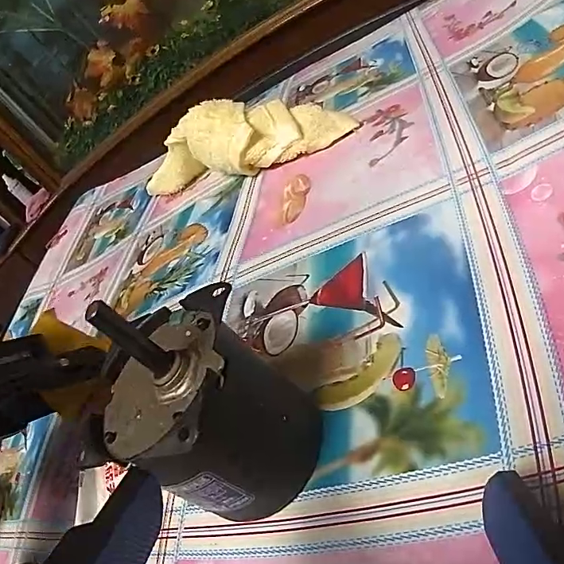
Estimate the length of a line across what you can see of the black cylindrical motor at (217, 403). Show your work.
True size ~ 6.9 cm
Edge pixels: (103, 421), (304, 391)
Apparent size = sqrt((304 - 103)**2 + (421 - 391)**2) = 203 px
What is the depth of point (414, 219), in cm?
21.4
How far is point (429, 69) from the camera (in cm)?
29.8
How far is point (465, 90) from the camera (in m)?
0.254
